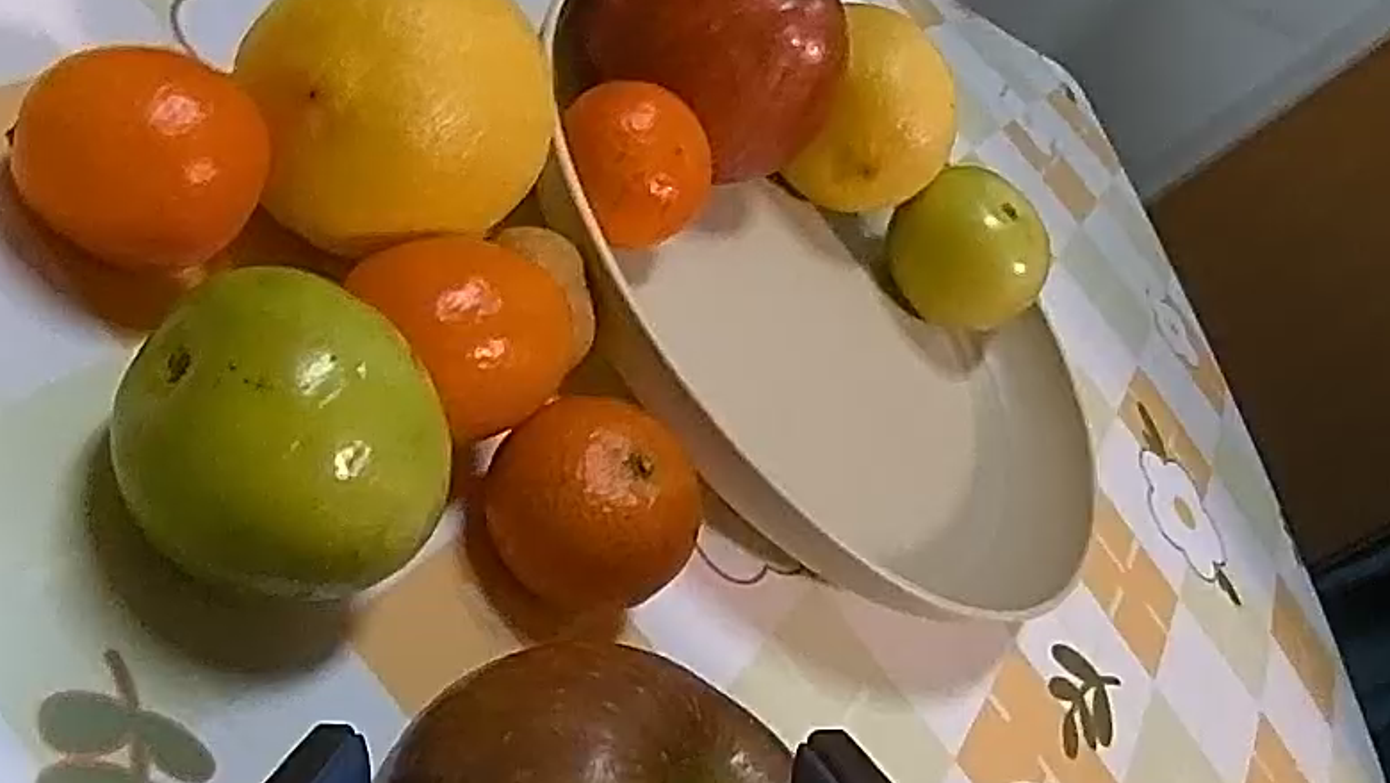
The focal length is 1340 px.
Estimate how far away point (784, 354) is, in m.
0.322
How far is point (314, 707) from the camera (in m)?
0.194
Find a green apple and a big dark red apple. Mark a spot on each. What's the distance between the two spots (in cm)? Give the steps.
Green apple: pixel (278, 441), depth ≈ 16.6 cm
Big dark red apple: pixel (704, 8), depth ≈ 28.6 cm
Offset in the image plane ≈ 11.8 cm
Depth offset = 28.6 − 16.6 = 12.0 cm
Straight-line distance = √(offset in the image plane² + depth offset²) = √(11.8² + 12.0²) = 16.8 cm
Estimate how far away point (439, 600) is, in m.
0.220
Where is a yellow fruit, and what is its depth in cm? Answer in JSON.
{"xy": [398, 79], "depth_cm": 20.7}
